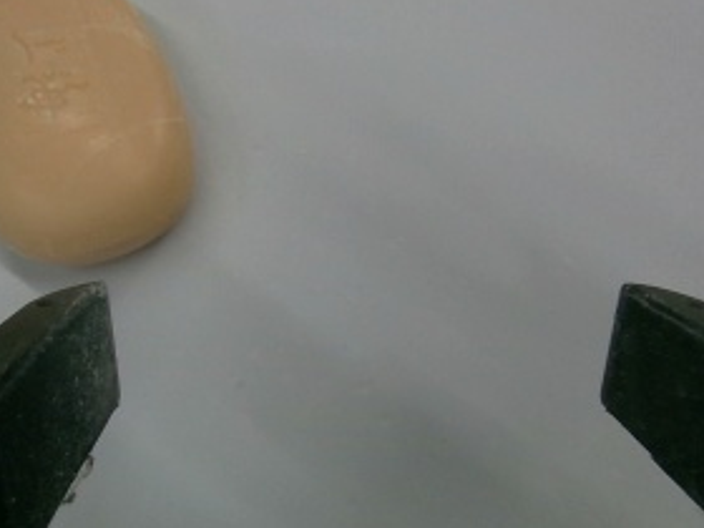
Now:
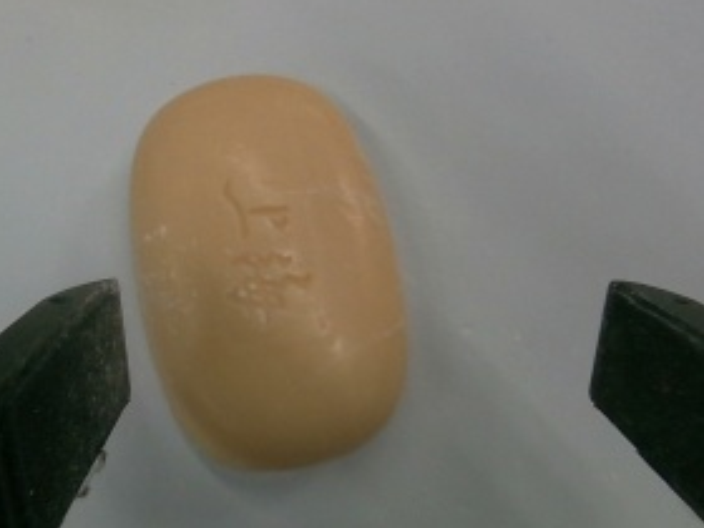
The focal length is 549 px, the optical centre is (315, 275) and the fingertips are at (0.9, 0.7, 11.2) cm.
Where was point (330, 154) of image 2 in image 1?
[102, 4]
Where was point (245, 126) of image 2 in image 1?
out of view
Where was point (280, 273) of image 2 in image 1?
[62, 83]
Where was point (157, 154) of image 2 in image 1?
out of view
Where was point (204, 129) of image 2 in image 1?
out of view
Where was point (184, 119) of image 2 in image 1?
out of view
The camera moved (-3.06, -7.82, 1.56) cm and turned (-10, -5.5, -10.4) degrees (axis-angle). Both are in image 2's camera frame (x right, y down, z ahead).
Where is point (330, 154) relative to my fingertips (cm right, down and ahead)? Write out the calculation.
In image 1: (102, 4)
Lens distortion: small
Corrected for the turn = (102, 4) rotated by (10, 5.5, 10.4) degrees = (205, -151)
Disparity in y = -151 - 154 = -305 px
Pixels from centre = -151 - 275 = -426 px
Depth = (focal length * move down - pixels from centre * move ahead) / disparity = (549 * (-7.82) - (-426) * 1.56) / (-305) = (-4293.18 - (-664.56)) / (-305) = -3628.62 / (-305) = 11.9 cm
Right of the camera = (x - centre x) * depth / focal length = (330 - 315) * 11.9 / 549 = 0.3 cm
Down from the camera = (y - centre y) * depth / focal length = (154 - 275) * 11.9 / 549 = -2.6 cm
From the fingertips = (right, down, depth) - fingertips = (0.3, -2.6, 11.9) - (0.9, 0.7, 11.2) = (-0.6, -3.3, 0.7) cm
Would closing now pinch that exact spot? no
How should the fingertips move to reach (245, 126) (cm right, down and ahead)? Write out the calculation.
In image 1: out of view, so can't triangulate
Depth: about 11.8 cm
Right of the camera = (x - centre x) * depth / focal length = (245 - 315) * 11.8 / 549 = -1.5 cm
Down from the camera = (y - centre y) * depth / focal length = (126 - 275) * 11.8 / 549 = -3.2 cm
From the fingertips = (right, down, depth) - fingertips = (-1.5, -3.2, 11.8) - (0.9, 0.7, 11.2) = (-2.4, -3.9, 0.6) cm
Would closing now pinch that exact spot? no
